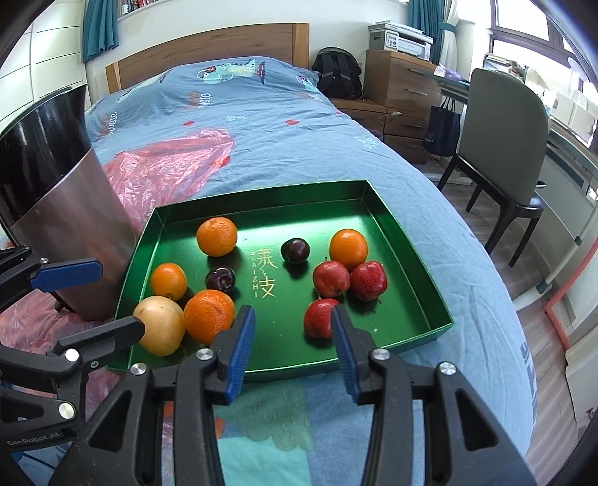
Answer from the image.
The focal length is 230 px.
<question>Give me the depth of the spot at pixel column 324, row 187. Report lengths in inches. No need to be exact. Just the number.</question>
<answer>12</answer>
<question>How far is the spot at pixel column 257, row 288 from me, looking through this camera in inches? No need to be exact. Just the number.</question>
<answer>9</answer>
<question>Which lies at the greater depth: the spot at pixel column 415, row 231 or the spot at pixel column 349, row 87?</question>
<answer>spot at pixel column 349, row 87</answer>
